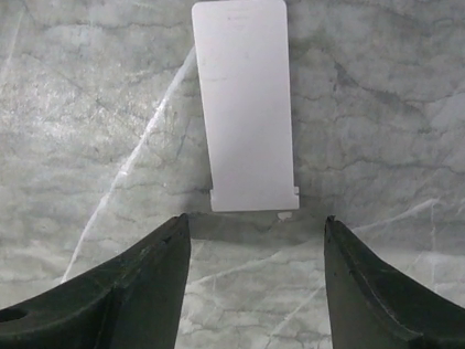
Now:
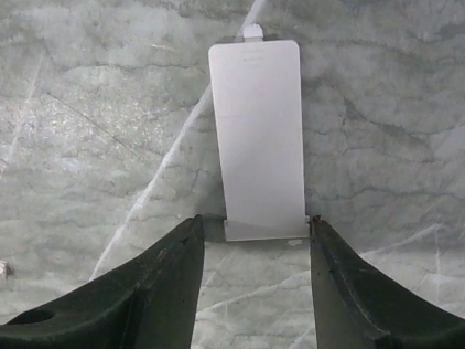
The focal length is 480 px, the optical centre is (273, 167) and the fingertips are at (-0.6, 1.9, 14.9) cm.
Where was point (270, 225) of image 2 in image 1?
[258, 196]
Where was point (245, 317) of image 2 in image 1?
[233, 292]
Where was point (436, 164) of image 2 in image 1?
[433, 134]
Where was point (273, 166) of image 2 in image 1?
[261, 133]
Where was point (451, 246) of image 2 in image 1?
[447, 223]
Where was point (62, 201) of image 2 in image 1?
[46, 167]
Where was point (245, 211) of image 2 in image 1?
[232, 181]
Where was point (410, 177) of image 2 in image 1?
[404, 148]
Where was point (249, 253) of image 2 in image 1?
[237, 225]
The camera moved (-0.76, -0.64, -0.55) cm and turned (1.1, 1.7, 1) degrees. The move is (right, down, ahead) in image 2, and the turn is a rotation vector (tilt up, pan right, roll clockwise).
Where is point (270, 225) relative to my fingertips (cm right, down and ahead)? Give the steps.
Same point in image 1: (258, 196)
Lens distortion: small
Corrected for the turn = (258, 196) rotated by (-1.1, -1.7, -1) degrees = (244, 206)
Shift in x = 244 - 270 = -26 px
Pixels from centre = 244 - 273 = -29 px
Depth = (focal length * move right - pixels from centre * move ahead) / shift = (480 * (-0.76) - (-29) * (-0.55)) / (-26) = (-364.8 - 15.95) / (-26) = -380.75 / (-26) = 14.6 cm
Right of the camera = (x - centre x) * depth / focal length = (270 - 273) * 14.6 / 480 = -0.1 cm
Down from the camera = (y - centre y) * depth / focal length = (225 - 167) * 14.6 / 480 = 1.8 cm
From the fingertips = (right, down, depth) - fingertips = (-0.1, 1.8, 14.6) - (-0.6, 1.9, 14.9) = (0.5, -0.1, -0.3) cm
Between the fingers? yes
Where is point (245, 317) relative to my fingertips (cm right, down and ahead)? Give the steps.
Same point in image 1: (233, 292)
Lens distortion: small
Corrected for the turn = (233, 292) rotated by (-1.1, -1.7, -1) degrees = (221, 303)
Shift in x = 221 - 245 = -24 px
Pixels from centre = 221 - 273 = -52 px
Depth = (focal length * move right - pixels from centre * move ahead) / shift = (480 * (-0.76) - (-52) * (-0.55)) / (-24) = (-364.8 - 28.6) / (-24) = -393.4 / (-24) = 16.4 cm
Right of the camera = (x - centre x) * depth / focal length = (245 - 273) * 16.4 / 480 = -1.0 cm
Down from the camera = (y - centre y) * depth / focal length = (317 - 167) * 16.4 / 480 = 5.1 cm
From the fingertips = (right, down, depth) - fingertips = (-1.0, 5.1, 16.4) - (-0.6, 1.9, 14.9) = (-0.4, 3.2, 1.5) cm
Between the fingers? no
